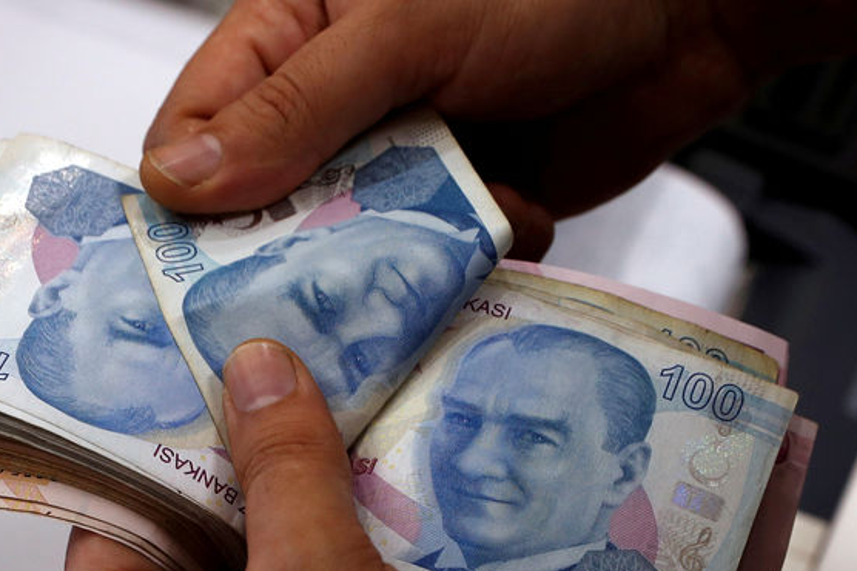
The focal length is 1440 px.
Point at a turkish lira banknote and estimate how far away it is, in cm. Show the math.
Location: (574, 479)
Edges: (386, 408), (743, 543)
Apparent span = √((743 − 386)² + (543 − 408)²) = 382 px
Real span ≈ 9.1 cm
Distance = focal length × real span ÷ apparent span = 1440 × 9.1 ÷ 382 = 34.3 cm
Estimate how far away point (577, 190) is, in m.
0.447
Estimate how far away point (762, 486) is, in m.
0.338
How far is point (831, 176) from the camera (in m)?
0.554
